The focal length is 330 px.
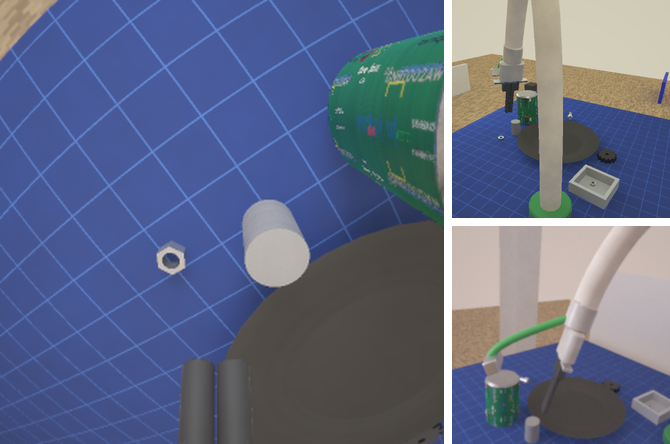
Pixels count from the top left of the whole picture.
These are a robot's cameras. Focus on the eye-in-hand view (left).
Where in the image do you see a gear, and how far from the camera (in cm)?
(421,440), 26.4 cm

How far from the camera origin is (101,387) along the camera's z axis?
248mm

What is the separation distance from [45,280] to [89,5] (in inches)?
7.14

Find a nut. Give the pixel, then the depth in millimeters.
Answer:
(169, 263), 199 millimeters

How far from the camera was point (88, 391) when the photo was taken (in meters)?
0.25

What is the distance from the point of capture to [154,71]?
6.39 inches

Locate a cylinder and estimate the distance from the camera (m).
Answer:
[273, 244], 0.148 m

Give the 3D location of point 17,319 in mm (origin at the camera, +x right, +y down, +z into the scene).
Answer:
(-164, 79, 226)

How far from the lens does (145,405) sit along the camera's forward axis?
254 mm

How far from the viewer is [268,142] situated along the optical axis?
0.17m

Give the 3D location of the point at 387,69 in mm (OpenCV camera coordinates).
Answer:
(58, -53, 99)

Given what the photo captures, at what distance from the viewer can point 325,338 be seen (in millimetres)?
216

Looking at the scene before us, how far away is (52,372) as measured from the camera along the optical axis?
0.25 metres

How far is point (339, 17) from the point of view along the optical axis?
0.486ft

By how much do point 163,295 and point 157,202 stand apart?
63 mm

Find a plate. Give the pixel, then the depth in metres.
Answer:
(375, 342), 0.218 metres

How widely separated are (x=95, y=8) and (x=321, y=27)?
12.3 centimetres
